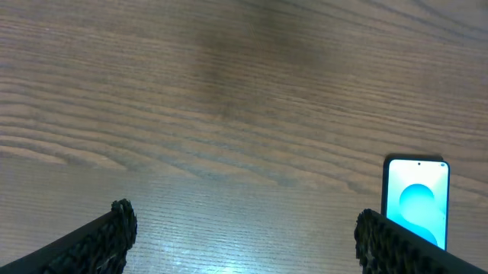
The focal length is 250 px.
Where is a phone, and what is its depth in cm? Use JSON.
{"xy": [415, 173], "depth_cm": 27.6}
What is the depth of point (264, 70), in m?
0.274
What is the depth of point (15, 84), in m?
0.251
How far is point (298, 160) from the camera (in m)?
0.275
